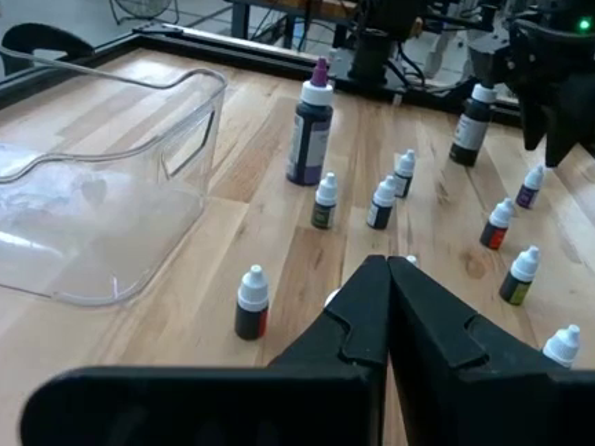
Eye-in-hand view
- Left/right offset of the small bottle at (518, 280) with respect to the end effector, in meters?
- Close to 0.11 m to the right.
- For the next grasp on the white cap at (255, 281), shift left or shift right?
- Looks like left.
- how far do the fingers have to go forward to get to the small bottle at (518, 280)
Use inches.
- About 8 in.
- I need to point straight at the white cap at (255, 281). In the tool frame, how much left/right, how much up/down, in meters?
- It's 0.06 m to the left and 0.07 m down in the gripper's frame.
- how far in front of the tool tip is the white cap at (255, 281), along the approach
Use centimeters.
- 12 cm.
